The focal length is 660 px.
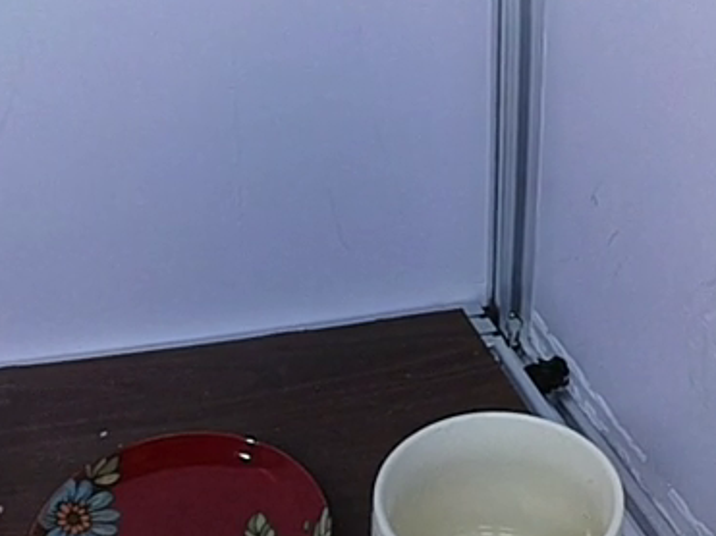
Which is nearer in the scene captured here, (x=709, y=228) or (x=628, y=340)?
(x=709, y=228)

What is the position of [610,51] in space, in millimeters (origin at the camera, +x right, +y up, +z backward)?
(151, 133, -361)

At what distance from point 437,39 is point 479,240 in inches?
6.55

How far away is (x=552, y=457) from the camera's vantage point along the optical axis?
24.5 cm

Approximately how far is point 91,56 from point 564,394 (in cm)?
42.0

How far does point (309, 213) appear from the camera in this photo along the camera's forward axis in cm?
49.7

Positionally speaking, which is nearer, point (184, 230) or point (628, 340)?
point (628, 340)

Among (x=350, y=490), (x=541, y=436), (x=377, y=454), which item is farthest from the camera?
(x=377, y=454)

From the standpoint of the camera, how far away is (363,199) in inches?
19.66

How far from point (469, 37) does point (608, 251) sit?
0.193m

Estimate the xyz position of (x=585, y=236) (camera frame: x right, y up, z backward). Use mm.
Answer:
(153, 22, -423)

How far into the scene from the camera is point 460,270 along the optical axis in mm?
536

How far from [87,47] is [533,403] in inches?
15.53

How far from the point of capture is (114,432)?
1.295 ft

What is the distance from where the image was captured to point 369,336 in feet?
1.589

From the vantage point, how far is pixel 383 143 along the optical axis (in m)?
0.485

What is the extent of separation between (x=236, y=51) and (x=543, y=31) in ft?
0.727

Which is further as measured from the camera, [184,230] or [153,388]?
[184,230]

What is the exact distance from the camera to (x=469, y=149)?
0.498 metres

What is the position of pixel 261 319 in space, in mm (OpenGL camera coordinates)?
(-78, -41, -524)

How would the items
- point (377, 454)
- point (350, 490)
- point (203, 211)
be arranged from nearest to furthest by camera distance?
point (350, 490), point (377, 454), point (203, 211)

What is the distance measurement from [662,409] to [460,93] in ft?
0.896

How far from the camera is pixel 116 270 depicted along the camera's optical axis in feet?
1.599
